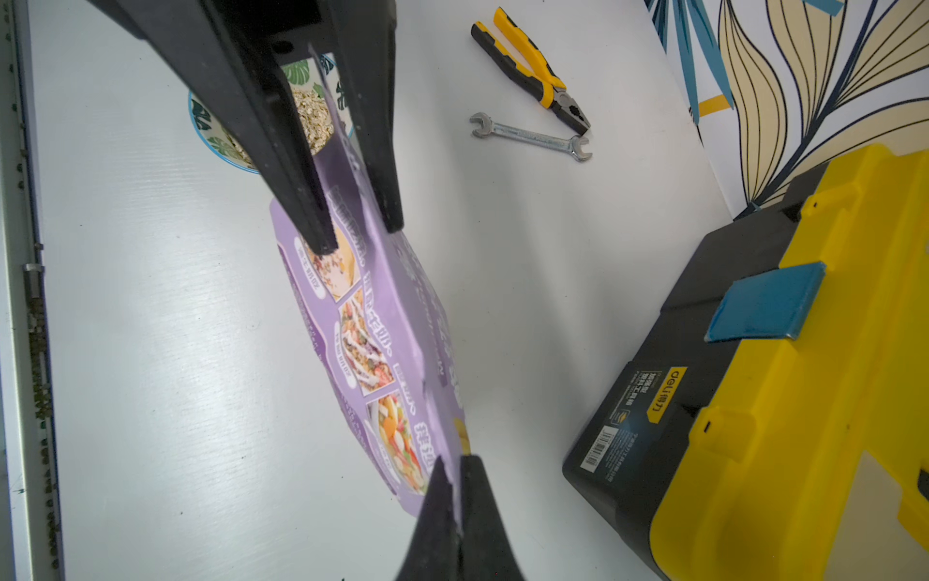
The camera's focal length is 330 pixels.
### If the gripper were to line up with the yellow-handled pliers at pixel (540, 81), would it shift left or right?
right

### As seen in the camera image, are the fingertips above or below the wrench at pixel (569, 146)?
below

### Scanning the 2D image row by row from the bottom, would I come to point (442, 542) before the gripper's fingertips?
yes

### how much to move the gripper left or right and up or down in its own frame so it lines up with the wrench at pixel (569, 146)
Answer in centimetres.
13.0 centimetres to the right, then 5.3 centimetres up

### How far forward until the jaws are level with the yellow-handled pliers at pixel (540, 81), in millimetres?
379 millimetres

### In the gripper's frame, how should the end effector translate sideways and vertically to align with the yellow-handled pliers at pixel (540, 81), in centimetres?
9.4 centimetres to the right, then 11.7 centimetres up

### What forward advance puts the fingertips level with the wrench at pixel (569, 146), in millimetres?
354 millimetres

